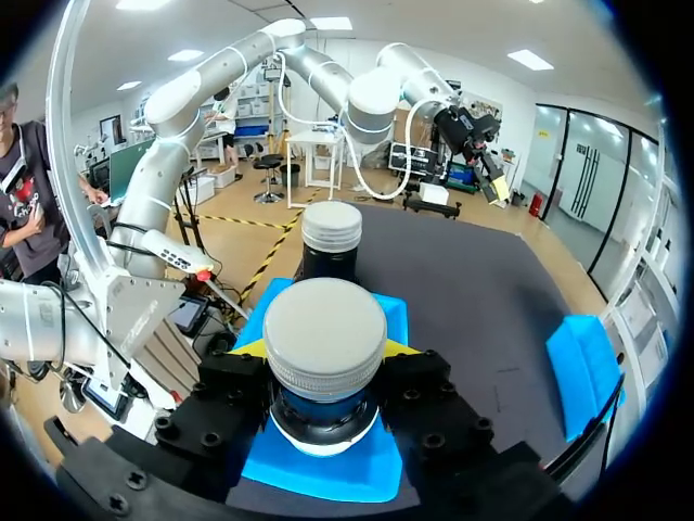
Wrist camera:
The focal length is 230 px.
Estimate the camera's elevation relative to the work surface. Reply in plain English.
The camera is at 27.5 cm.
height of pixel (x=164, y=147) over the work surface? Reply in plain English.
Its height is 22.9 cm.
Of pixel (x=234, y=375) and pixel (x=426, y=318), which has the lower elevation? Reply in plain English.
It's pixel (x=426, y=318).
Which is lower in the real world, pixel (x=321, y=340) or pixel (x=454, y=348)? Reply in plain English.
Pixel (x=454, y=348) is lower.
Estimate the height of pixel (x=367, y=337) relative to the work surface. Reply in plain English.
Its height is 21.4 cm.
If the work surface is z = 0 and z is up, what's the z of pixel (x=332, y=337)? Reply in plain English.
Its height is 21.4 cm.
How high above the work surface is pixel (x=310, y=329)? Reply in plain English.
It's 21.4 cm up.
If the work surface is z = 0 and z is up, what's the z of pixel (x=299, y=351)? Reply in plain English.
Its height is 21.3 cm.
